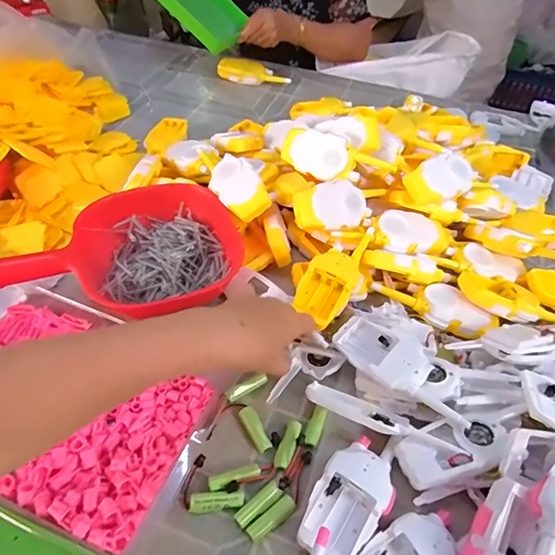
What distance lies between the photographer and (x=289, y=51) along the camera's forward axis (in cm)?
116.9

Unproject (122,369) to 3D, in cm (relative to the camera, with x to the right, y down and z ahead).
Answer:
(-12.0, 7.2, 33.1)

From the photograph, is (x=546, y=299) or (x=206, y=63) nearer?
(x=546, y=299)

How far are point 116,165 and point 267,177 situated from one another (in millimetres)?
279

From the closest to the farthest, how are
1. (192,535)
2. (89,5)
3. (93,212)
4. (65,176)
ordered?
(192,535), (93,212), (65,176), (89,5)

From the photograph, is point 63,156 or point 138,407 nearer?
point 138,407

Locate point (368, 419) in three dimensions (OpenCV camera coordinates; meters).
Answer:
(0.093, 0.146, 0.440)

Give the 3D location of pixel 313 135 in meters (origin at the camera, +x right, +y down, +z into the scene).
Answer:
(0.051, -0.200, 0.601)

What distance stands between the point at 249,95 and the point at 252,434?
31.46 inches

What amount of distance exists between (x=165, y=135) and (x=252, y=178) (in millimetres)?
311

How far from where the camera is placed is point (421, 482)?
41.3 centimetres

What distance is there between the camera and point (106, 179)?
72.3 centimetres

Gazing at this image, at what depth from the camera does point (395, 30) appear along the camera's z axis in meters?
2.06

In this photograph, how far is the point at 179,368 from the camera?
354 mm

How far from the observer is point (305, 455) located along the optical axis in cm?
45.3

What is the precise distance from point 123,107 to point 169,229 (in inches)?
16.47

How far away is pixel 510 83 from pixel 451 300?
1.95 metres

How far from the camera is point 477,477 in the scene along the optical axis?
0.42m

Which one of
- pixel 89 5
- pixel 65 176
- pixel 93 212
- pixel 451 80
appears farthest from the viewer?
pixel 89 5

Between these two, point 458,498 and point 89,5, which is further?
point 89,5

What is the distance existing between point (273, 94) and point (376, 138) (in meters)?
0.43

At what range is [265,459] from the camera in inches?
17.54

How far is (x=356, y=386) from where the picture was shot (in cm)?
49.3
